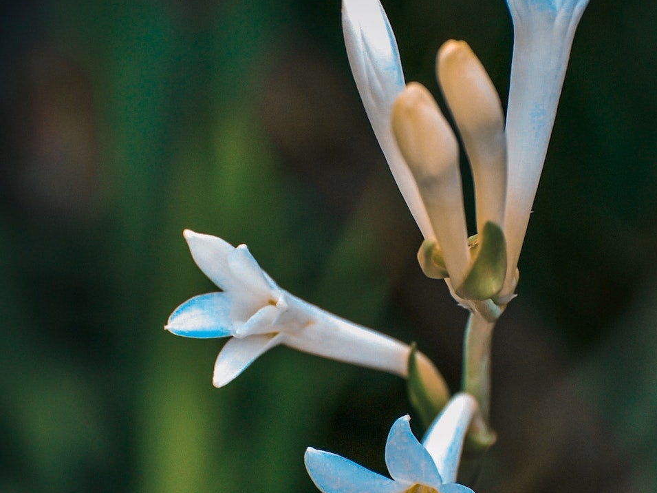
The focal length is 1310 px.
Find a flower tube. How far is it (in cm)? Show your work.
Location: (280, 321)
Edges: (192, 297), (446, 390)
Apparent size = √((446 − 192)² + (390 − 297)²) = 270 px
True size ≈ 4.2 cm
Distance = focal length × true size / apparent size = 1310 × 4.2 / 270 = 20.4 cm
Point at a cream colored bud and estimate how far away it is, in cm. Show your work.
Location: (434, 171)
Edges: (410, 84), (463, 279)
Apparent size = √((463 − 410)² + (279 − 84)²) = 202 px
True size ≈ 2.9 cm
Distance = focal length × true size / apparent size = 1310 × 2.9 / 202 = 18.8 cm
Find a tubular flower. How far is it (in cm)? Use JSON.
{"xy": [543, 34], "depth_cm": 19.4}
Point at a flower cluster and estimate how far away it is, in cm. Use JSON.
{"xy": [442, 255], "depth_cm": 20.4}
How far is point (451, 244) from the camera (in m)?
0.20
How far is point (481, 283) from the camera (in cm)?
19.5
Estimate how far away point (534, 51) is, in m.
0.20
